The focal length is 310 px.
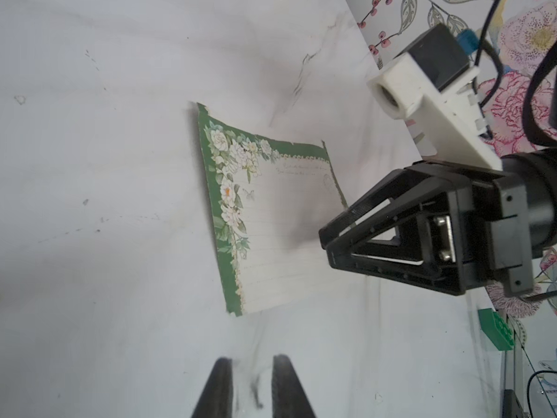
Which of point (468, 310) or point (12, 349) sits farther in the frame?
point (468, 310)

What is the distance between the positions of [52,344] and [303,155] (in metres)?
0.229

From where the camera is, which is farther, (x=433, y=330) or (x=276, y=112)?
(x=433, y=330)

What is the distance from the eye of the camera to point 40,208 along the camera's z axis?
125mm

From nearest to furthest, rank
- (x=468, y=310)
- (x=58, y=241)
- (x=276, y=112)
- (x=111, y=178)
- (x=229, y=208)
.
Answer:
1. (x=58, y=241)
2. (x=111, y=178)
3. (x=229, y=208)
4. (x=276, y=112)
5. (x=468, y=310)

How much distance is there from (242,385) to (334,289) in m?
0.116

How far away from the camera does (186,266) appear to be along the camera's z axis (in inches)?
6.63

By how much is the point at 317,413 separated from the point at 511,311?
0.627 metres

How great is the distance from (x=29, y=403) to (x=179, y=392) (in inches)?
2.32

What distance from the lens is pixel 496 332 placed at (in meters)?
0.509

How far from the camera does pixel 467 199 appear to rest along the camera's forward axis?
0.181 metres

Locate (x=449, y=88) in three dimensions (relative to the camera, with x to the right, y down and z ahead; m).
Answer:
(0.095, -0.063, 0.182)

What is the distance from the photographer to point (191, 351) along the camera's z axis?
155 mm

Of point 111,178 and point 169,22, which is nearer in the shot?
point 111,178

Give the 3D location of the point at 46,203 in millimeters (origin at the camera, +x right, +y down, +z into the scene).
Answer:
(-100, -2, 128)

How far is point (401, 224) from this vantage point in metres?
0.208

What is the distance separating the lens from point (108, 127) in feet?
0.526

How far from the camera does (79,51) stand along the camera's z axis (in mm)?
162

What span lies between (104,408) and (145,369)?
2.0 centimetres

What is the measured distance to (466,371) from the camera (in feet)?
1.340

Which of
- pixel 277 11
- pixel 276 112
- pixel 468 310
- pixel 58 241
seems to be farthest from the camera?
pixel 468 310

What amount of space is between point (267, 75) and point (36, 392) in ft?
0.911

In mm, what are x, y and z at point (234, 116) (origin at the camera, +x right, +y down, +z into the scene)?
(-35, -68, 241)
